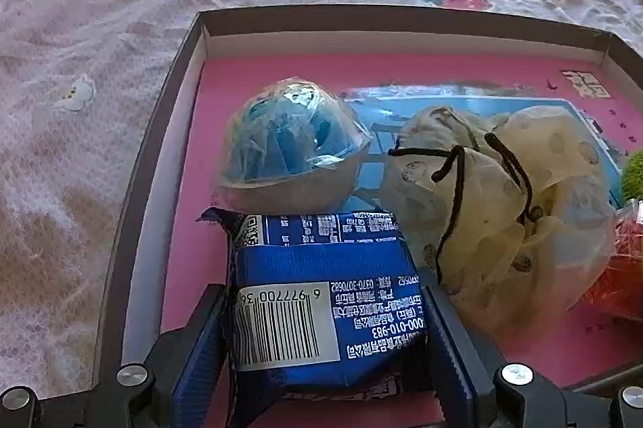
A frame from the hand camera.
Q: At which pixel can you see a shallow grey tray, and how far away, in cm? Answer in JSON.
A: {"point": [147, 155], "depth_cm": 15.1}
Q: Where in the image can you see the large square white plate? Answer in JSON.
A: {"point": null}
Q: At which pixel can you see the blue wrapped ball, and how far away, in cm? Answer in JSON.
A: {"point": [292, 149], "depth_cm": 11.9}
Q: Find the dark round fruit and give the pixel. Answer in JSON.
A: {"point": null}
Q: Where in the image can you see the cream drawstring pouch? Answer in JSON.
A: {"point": [499, 189]}
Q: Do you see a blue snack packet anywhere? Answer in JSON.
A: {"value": true}
